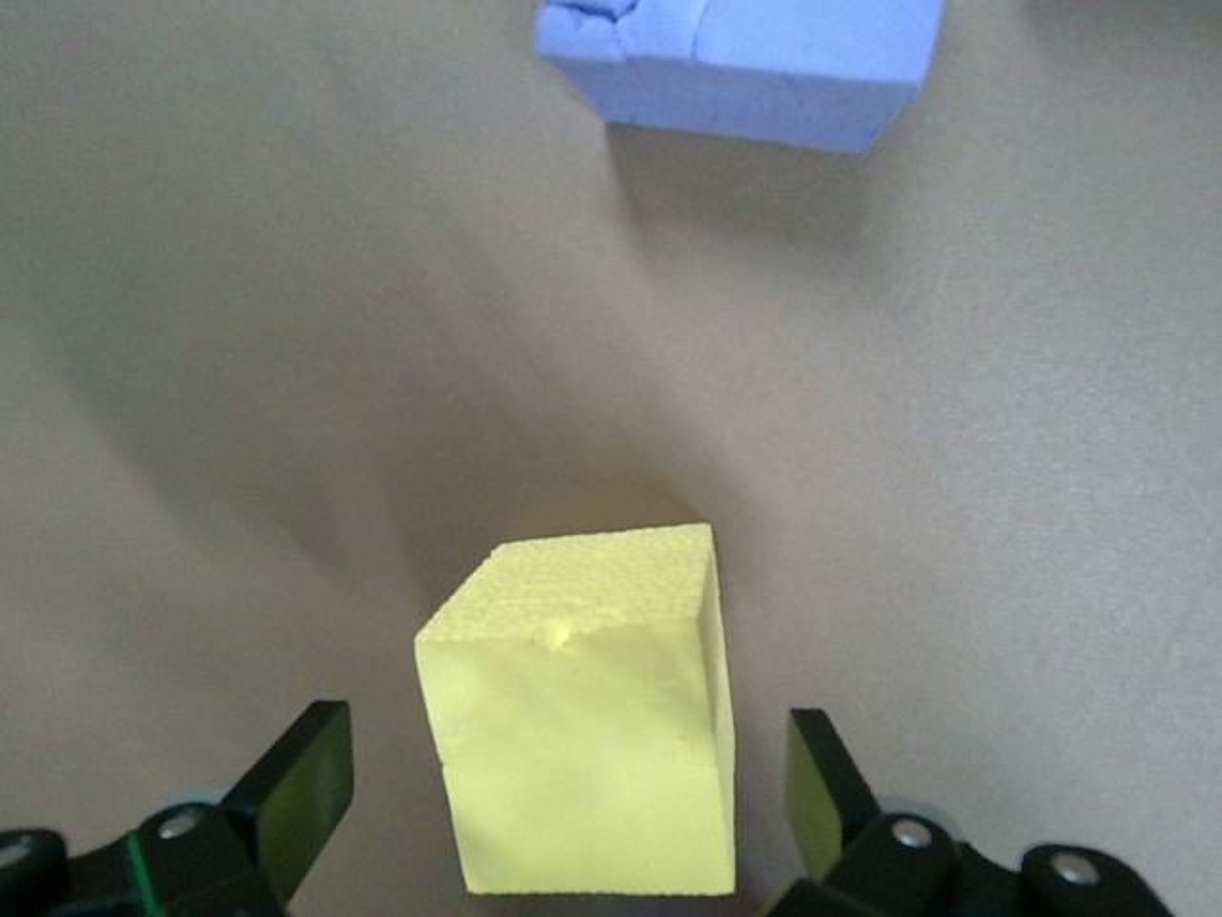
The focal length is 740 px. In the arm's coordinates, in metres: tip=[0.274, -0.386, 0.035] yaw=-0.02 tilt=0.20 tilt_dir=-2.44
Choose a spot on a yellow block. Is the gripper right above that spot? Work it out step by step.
Yellow block: at (583, 736)
Going straight down, the gripper lands at: (570, 746)
Gap right in the image ≈ 0.006 m
Gap up in the image ≈ 0.011 m
Image right, in the arm's axes = (cos(yaw), sin(yaw)) = (cos(-0.02), sin(-0.02)) = (1.000, -0.020)
Image up, in the arm's axes = (-sin(yaw), cos(yaw)) = (0.020, 1.000)
Move = gap right · image right + gap up · image up = 0.006 · (1.000, -0.020) + 0.011 · (0.020, 1.000) = (0.006, 0.011) m
Goal = tip + move = (0.274, -0.386) + (0.006, 0.011) = (0.280, -0.375) m
Length of the move = √(0.006² + 0.011²) = 0.013 m
Lined up (within 0.02 m)? 0.013 < 0.02, so yes
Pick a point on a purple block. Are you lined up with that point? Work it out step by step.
Purple block: at (743, 65)
Going straight down, the gripper lands at: (570, 746)
Gap right in the image ≈ 0.034 m
Gap up in the image ≈ 0.132 m
Image right, in the arm's axes = (cos(yaw), sin(yaw)) = (cos(-0.02), sin(-0.02)) = (1.000, -0.020)
Image up, in the arm's axes = (-sin(yaw), cos(yaw)) = (0.020, 1.000)
Move = gap right · image right + gap up · image up = 0.034 · (1.000, -0.020) + 0.132 · (0.020, 1.000) = (0.037, 0.131) m
Goal = tip + move = (0.274, -0.386) + (0.037, 0.131) = (0.311, -0.255) m
Length of the move = √(0.037² + 0.131²) = 0.136 m
Lined up (within 0.02 m)? 0.136 ≥ 0.02, so no
